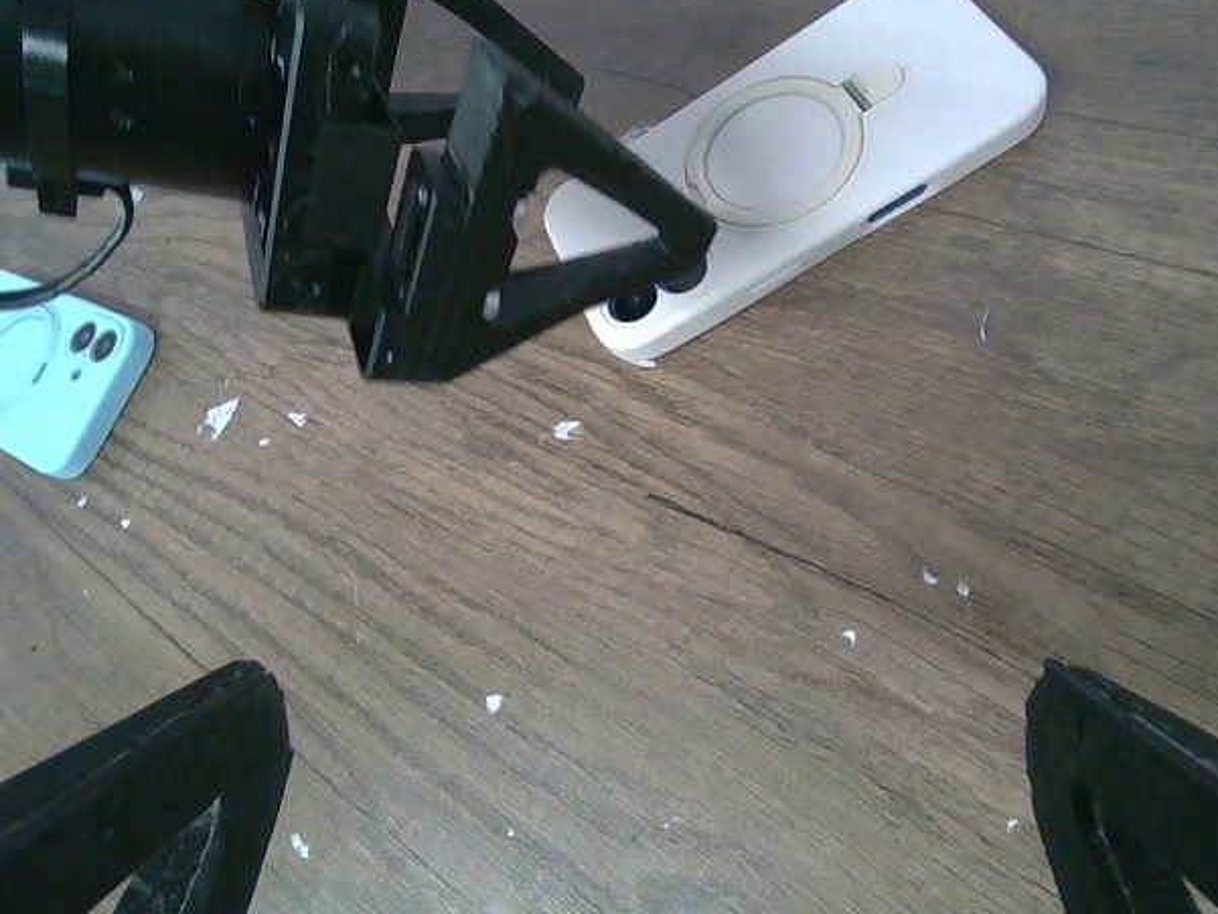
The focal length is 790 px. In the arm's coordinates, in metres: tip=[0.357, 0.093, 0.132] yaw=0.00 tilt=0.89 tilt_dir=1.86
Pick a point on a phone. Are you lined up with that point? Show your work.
Phone: pixel (902, 92)
Going straight down, the gripper lands at: (816, 739)
Offset right in the picture ~ 0.044 m
Offset up in the picture ~ 0.181 m
Picture right, in the arm's axes = (cos(yaw), sin(yaw)) = (cos(0.00), sin(0.00)) = (1.000, 0.000)
Picture up, in the arm's axes = (-sin(yaw), cos(yaw)) = (0.000, 1.000)
Move = offset right * picture right + offset up * picture up = 0.044 * (1.000, 0.000) + 0.181 * (0.000, 1.000) = (0.044, 0.181) m
New position = tip + move = (0.357, 0.093) + (0.044, 0.181) = (0.401, 0.274) m
Length of the move = sqrt(0.044**2 + 0.181**2) = 0.186 m
Lined up (within 0.02 m)? 0.186 >= 0.02, so no
